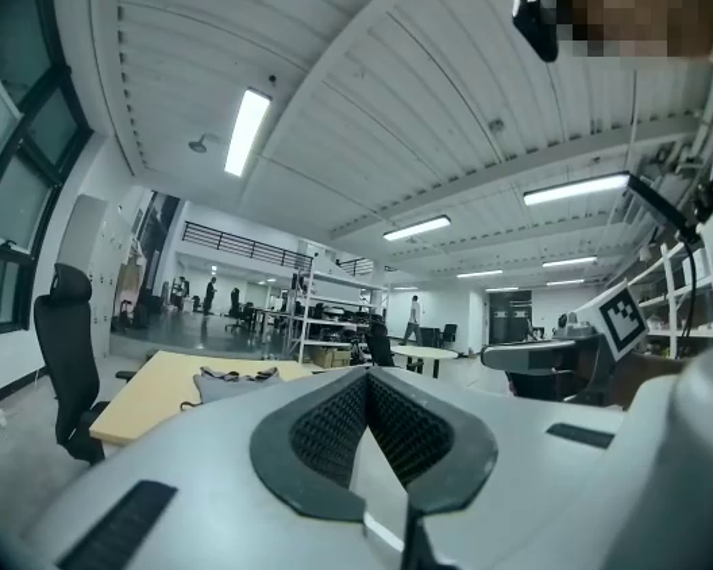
(1) From this vantage point, how far off is the garment seen at column 238, row 384?
Solution: Around 0.85 metres.
(2) Could you estimate how far the surface at column 315, row 161 is from the camera?
Solution: About 2.14 metres.
(3) please estimate depth for the surface at column 370, row 185
Solution: Roughly 2.53 metres from the viewpoint.
(4) Distance from camera to the surface at column 280, row 215: does it exceed 6 metres?
Solution: No.
(5) Along the viewing direction, how far away is the surface at column 500, row 111?
Solution: Estimated at 1.12 metres.
(6) Say how far the surface at column 286, row 223 is from the garment seen at column 238, row 384.
Solution: approx 3.39 metres
